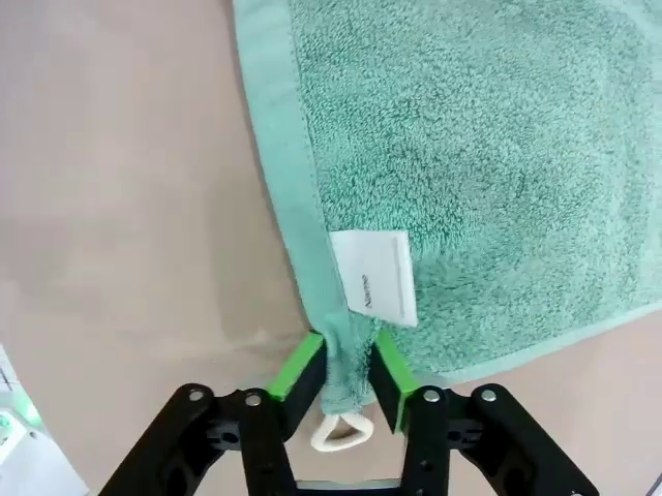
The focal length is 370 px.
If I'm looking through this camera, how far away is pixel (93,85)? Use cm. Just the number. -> 10.8
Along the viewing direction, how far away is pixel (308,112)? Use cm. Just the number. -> 11.9
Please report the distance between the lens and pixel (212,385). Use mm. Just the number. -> 152
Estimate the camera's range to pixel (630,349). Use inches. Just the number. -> 7.0
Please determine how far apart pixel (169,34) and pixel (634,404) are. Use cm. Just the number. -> 35.6
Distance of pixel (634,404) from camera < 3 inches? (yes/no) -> No.
